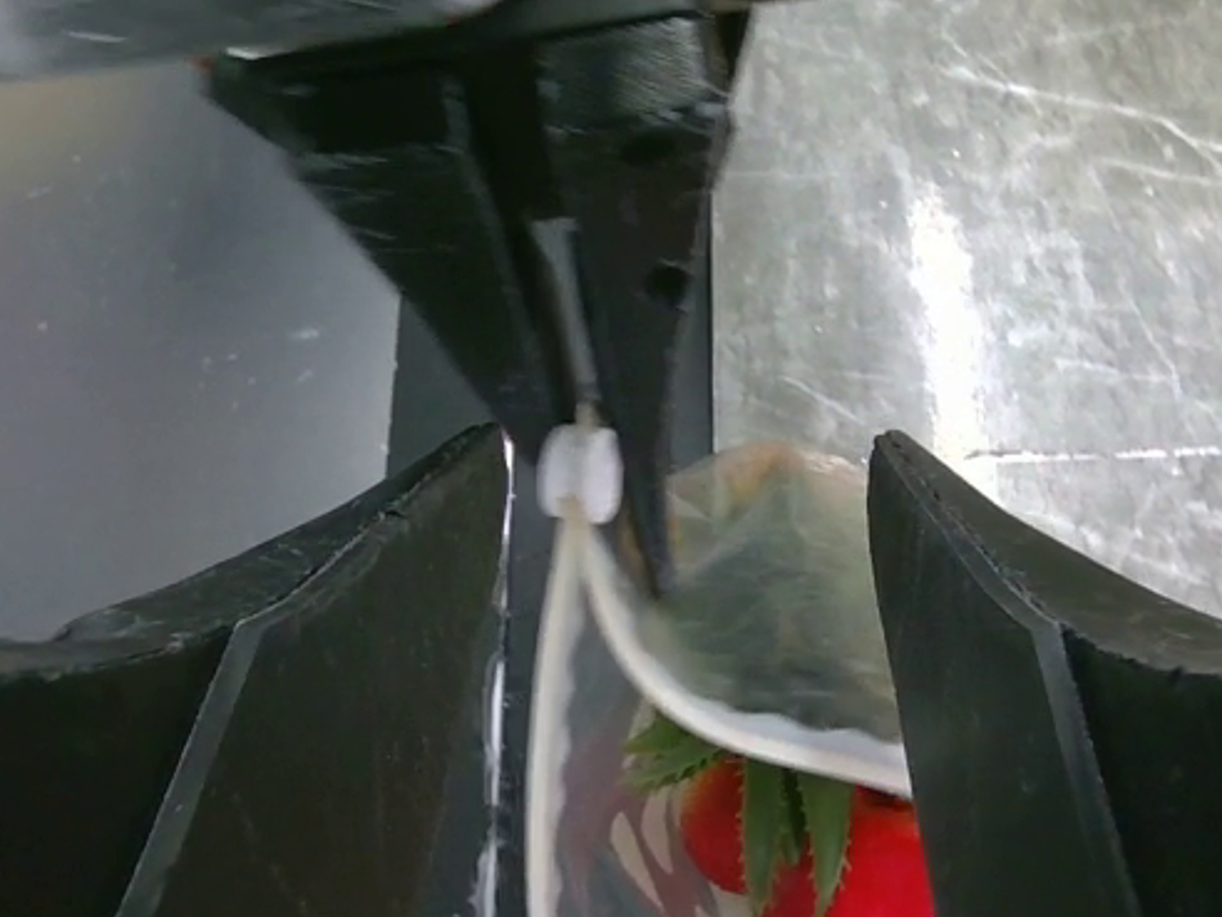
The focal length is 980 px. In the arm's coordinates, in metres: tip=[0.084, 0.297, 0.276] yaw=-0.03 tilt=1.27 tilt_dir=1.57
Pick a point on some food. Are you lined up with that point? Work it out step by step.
Food: pixel (825, 851)
Spot straight below the gripper: (718, 538)
Gap right in the picture ≈ 0.022 m
Gap up in the picture ≈ -0.063 m
Picture right, in the arm's axes = (cos(yaw), sin(yaw)) = (cos(-0.03), sin(-0.03)) = (1.000, -0.030)
Picture up, in the arm's axes = (-sin(yaw), cos(yaw)) = (0.030, 1.000)
Move = gap right · picture right + gap up · picture up = 0.022 · (1.000, -0.030) + (-0.063) · (0.030, 1.000) = (0.020, -0.064) m
Target = tip + move = (0.084, 0.297) + (0.020, -0.064) = (0.104, 0.233) m
Length of the move = √(0.020² + (-0.064)²) = 0.067 m
Lined up (within 0.02 m)? 0.067 ≥ 0.02, so no
